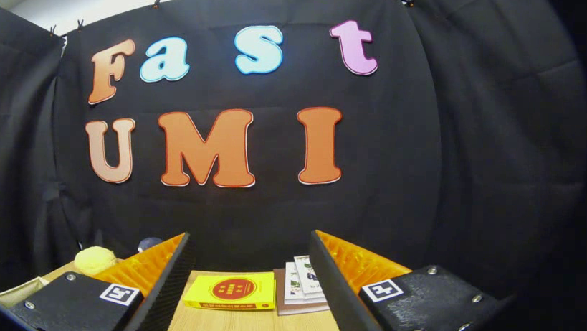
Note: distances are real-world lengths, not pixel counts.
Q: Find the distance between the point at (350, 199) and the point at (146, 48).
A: 104.0 cm.
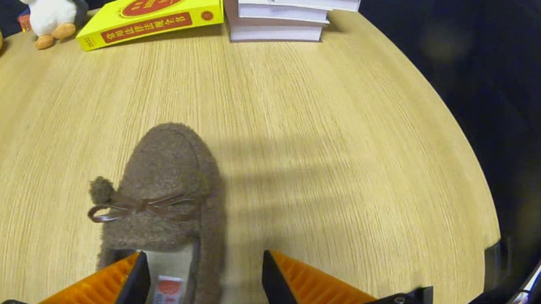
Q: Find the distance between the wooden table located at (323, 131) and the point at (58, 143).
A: 31.5 cm.
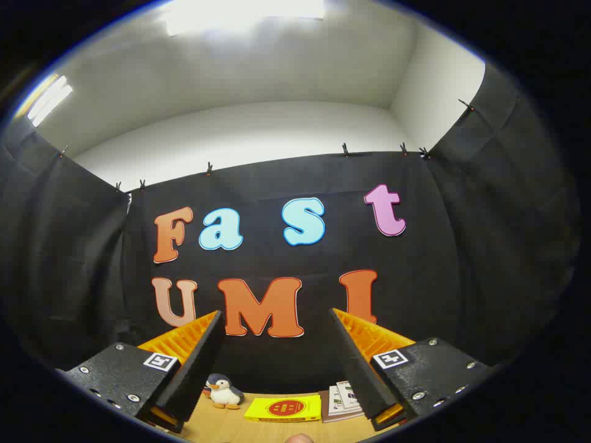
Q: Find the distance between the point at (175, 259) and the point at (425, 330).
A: 123.2 cm.
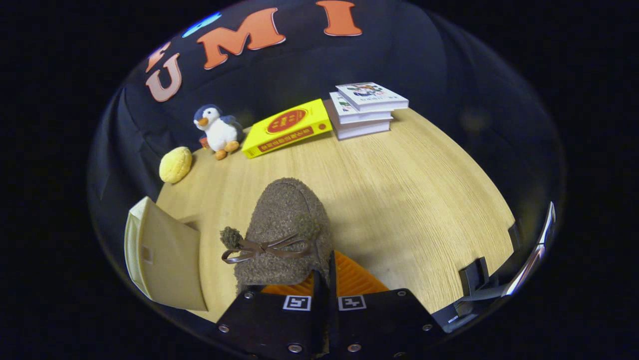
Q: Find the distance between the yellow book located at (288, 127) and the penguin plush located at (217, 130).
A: 25.9 cm.
